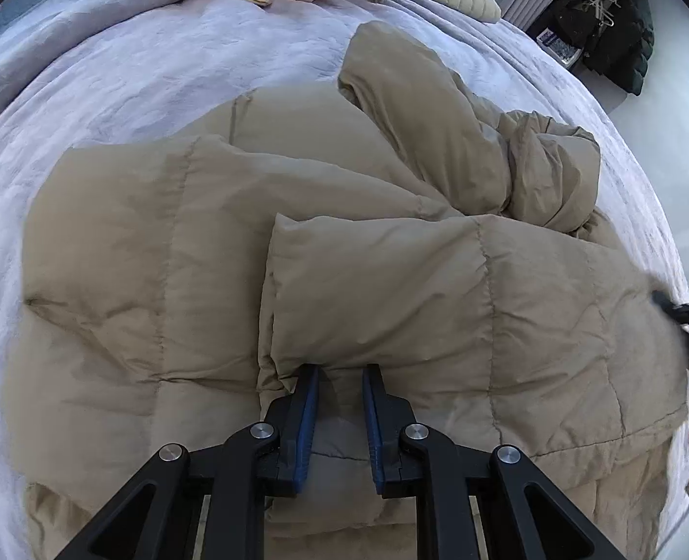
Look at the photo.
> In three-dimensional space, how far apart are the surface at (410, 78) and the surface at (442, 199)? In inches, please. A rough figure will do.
It comes to 3 inches.
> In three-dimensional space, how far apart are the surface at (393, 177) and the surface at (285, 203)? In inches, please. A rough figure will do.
It comes to 2 inches.
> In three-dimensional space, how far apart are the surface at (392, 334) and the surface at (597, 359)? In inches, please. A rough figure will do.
It comes to 4 inches.
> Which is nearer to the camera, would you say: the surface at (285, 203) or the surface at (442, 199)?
the surface at (285, 203)
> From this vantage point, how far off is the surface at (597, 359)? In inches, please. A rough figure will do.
The depth is 4 inches.
